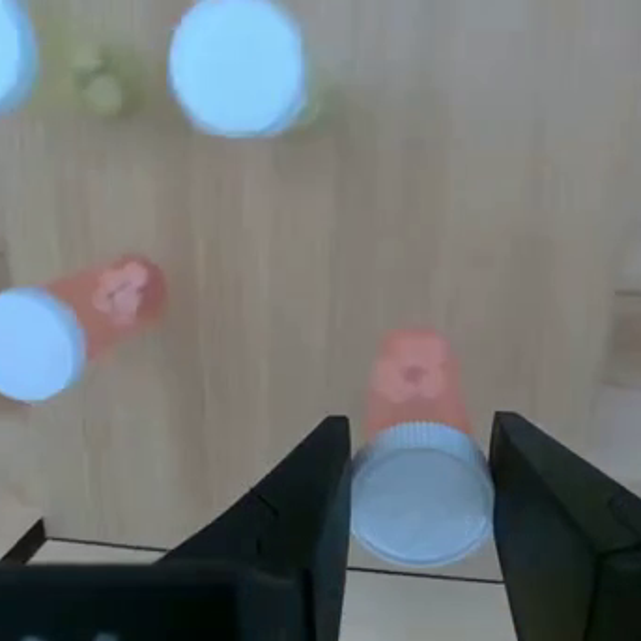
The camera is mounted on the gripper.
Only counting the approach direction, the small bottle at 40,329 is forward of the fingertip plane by 3.5 centimeters.
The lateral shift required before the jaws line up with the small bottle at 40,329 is 8.2 centimeters left.
